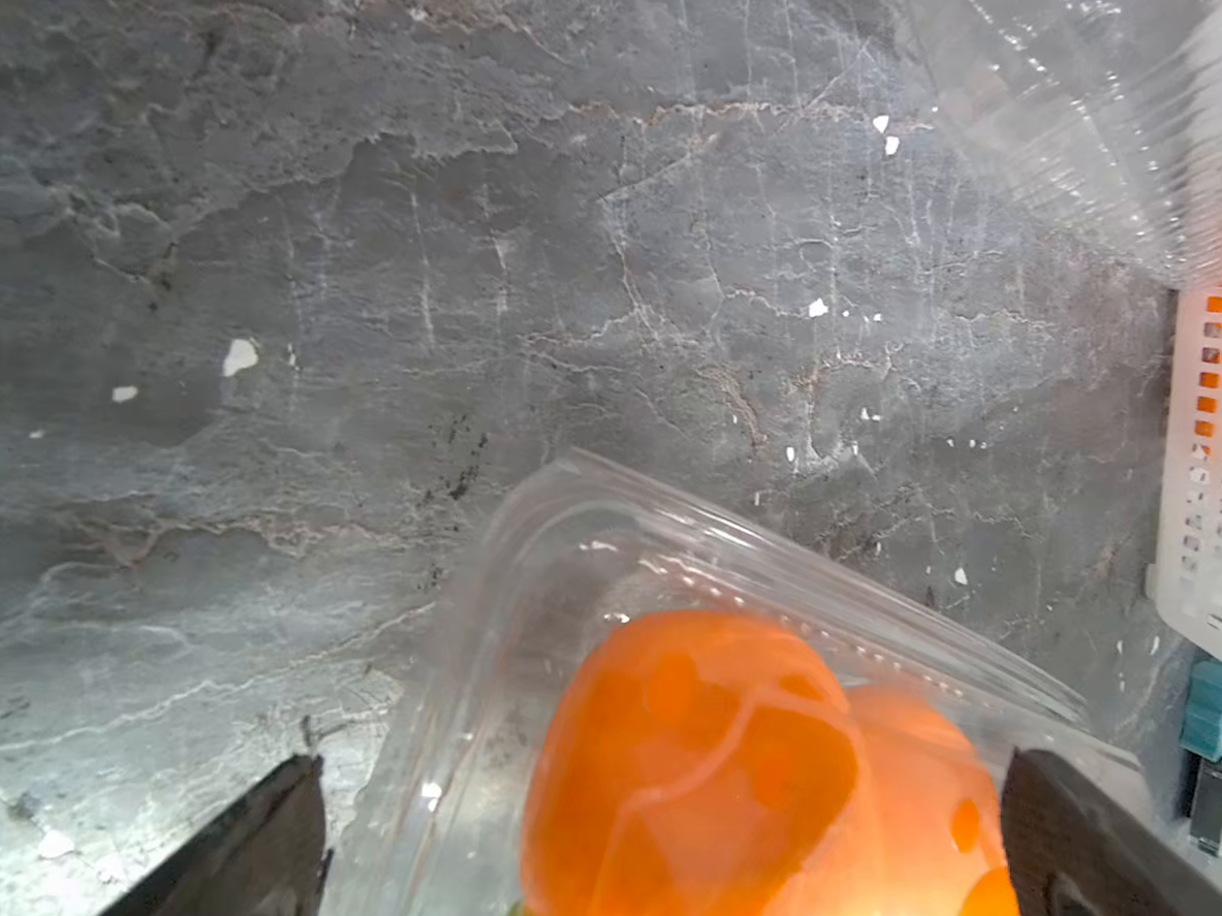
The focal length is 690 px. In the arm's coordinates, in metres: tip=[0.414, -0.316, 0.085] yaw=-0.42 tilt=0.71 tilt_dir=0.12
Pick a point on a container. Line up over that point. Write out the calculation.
Container: pixel (504, 631)
Where the gripper would land: (485, 633)
Error right in the picture ~ 0.004 m
Error up in the picture ~ -0.001 m
Picture right, in the arm's axes = (cos(yaw), sin(yaw)) = (cos(-0.42), sin(-0.42)) = (0.913, -0.408)
Picture up, in the arm's axes = (-sin(yaw), cos(yaw)) = (0.408, 0.913)
Move = error right * picture right + error up * picture up = 0.004 * (0.913, -0.408) + (-0.001) * (0.408, 0.913) = (0.003, -0.003) m
Goal = tip + move = (0.414, -0.316) + (0.003, -0.003) = (0.417, -0.319) m
Length of the move = sqrt(0.003**2 + (-0.003)**2) = 0.004 m
Lined up to begin with (within 0.02 m)? 0.004 < 0.02, so yes
